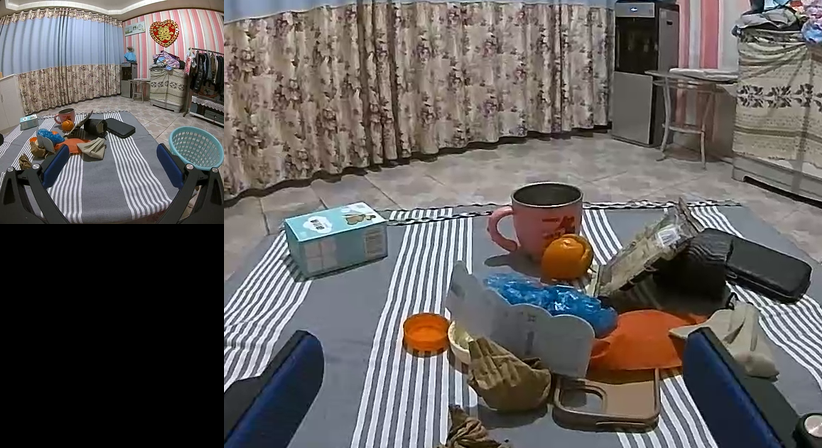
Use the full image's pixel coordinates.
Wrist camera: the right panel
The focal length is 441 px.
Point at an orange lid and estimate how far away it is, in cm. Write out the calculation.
Pixel: (425, 331)
Edge pixels: (403, 332), (448, 332)
Span in the image = 448 - 403 = 45 px
Physical span ≈ 3.8 cm
Depth = focal length × physical span / span in the image = 441 × 3.8 / 45 = 37.2 cm
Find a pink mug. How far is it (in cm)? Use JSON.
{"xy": [546, 214], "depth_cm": 45.4}
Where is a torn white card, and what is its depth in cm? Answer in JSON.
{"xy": [522, 321], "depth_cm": 29.7}
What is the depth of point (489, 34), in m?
2.626
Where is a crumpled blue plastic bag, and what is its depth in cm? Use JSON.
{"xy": [550, 300], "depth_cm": 30.9}
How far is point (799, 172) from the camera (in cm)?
186.9
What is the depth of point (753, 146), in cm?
208.9
